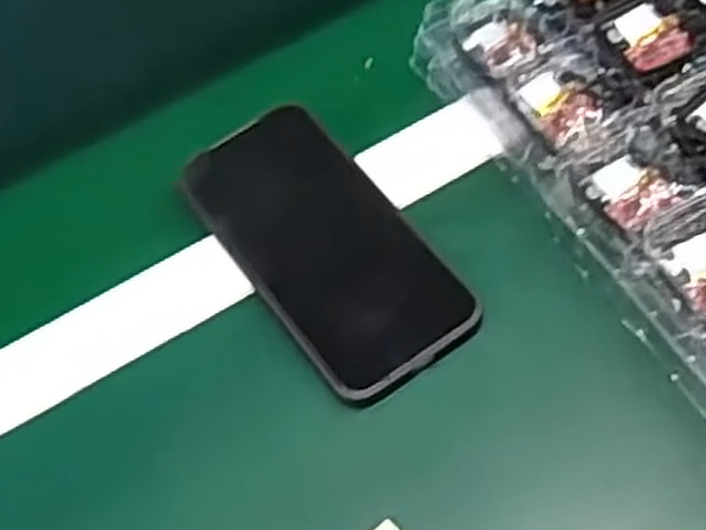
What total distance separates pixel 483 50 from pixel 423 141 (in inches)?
2.38

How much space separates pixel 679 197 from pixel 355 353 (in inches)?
6.24

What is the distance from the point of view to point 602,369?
0.407m

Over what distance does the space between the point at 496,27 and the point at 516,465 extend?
233 millimetres

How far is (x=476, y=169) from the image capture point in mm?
462

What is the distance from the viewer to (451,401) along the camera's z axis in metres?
0.405

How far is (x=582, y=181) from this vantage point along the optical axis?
0.431 m

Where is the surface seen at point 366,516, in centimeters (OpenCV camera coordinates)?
(0.6, 10.6, 38.1)

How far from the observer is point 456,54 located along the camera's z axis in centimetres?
48.4

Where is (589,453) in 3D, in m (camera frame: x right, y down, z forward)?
(0.101, 0.081, 0.386)

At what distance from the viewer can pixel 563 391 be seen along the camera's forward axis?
1.325 ft

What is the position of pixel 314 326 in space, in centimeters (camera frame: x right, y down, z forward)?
(-1.7, 2.8, 41.5)

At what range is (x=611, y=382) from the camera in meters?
0.403

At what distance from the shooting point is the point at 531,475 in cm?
38.4

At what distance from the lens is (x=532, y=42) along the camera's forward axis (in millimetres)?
476

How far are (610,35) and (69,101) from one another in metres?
1.302
